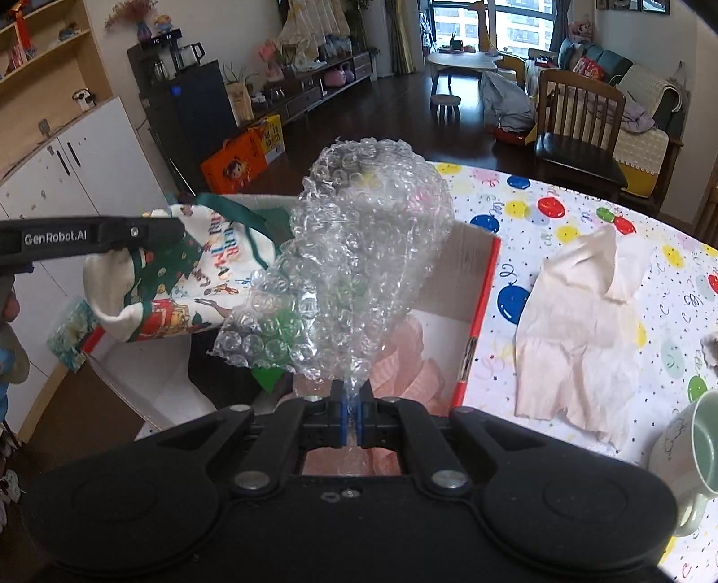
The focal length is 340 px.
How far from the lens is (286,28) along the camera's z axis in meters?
2.258

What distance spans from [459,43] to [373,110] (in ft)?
4.830

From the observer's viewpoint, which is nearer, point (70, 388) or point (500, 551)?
point (500, 551)

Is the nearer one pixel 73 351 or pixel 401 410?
pixel 401 410

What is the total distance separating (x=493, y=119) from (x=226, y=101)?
189.1cm

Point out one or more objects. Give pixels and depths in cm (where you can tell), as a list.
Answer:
- crumpled cream cloth (579,323): 28.5 cm
- box (483,292): 20.1 cm
- pale green mug (700,449)

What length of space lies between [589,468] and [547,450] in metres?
0.012

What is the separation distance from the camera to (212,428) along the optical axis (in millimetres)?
85

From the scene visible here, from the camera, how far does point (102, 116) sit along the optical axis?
43.31 inches

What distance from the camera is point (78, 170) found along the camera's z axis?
1.085m

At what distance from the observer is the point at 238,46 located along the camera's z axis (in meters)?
2.006

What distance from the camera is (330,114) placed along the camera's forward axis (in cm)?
280.7

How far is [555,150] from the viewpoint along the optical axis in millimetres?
1141

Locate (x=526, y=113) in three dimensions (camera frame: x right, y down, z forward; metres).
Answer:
(1.152, -1.281, 1.735)

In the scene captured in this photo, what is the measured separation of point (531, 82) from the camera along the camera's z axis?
219.1cm

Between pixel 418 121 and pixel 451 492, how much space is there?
2914mm

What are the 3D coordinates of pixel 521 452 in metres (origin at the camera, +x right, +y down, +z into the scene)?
(0.039, 0.034, 0.066)

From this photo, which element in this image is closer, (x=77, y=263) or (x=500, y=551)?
(x=500, y=551)
